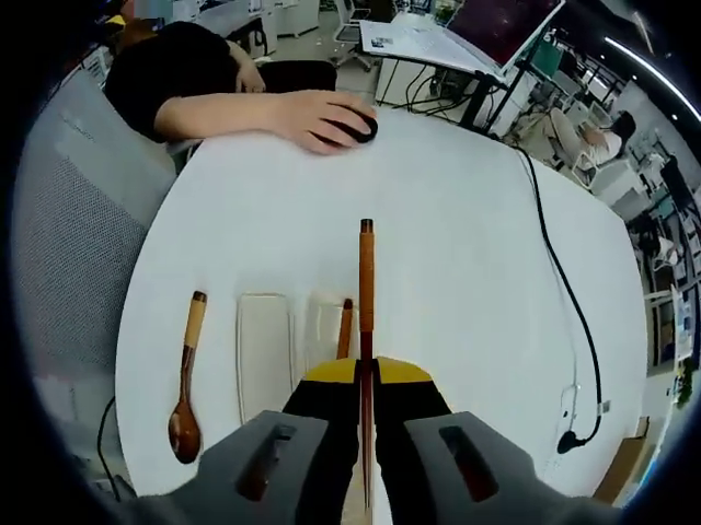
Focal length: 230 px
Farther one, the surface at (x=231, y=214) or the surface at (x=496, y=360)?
surface at (x=231, y=214)
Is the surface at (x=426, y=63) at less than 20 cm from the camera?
No
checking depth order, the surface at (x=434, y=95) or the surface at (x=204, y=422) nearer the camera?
surface at (x=204, y=422)
